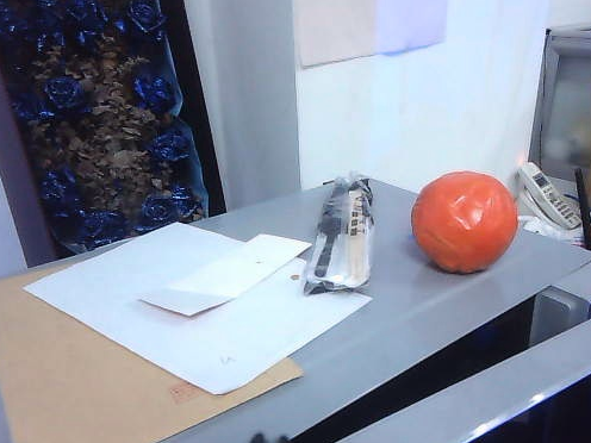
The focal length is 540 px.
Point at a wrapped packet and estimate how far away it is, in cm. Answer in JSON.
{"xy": [341, 232], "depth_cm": 45.5}
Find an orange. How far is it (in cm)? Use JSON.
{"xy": [465, 219], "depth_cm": 37.2}
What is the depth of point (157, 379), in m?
0.30
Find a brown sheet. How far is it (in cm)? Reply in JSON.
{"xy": [63, 387], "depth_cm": 29.7}
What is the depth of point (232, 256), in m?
0.43
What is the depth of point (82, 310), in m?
0.36
